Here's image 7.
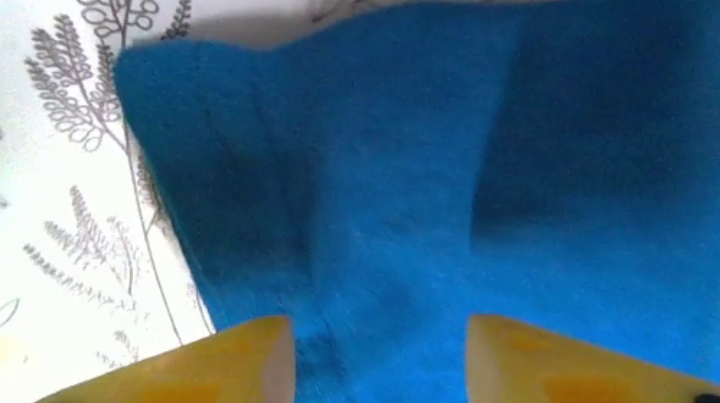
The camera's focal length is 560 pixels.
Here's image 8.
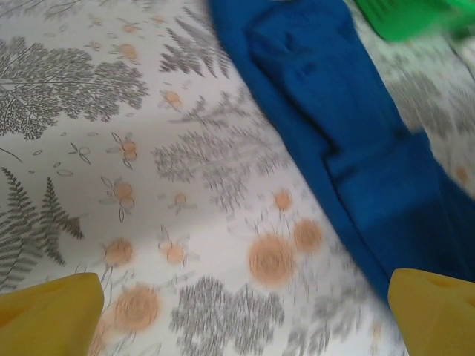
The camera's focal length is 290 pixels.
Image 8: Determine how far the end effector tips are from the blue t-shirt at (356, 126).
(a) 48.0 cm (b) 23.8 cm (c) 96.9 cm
(b)
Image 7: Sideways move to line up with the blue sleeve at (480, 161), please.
1.7 cm right
